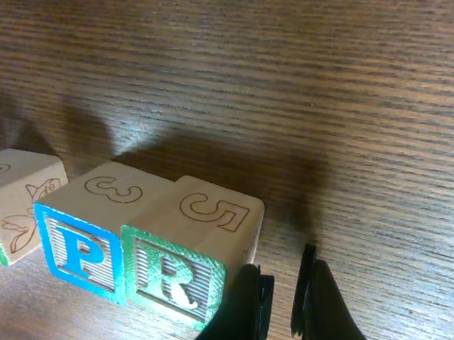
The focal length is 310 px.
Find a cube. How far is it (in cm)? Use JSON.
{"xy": [12, 176], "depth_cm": 10.7}
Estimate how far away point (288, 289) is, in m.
0.112
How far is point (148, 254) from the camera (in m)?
0.082
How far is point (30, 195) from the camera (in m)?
0.110
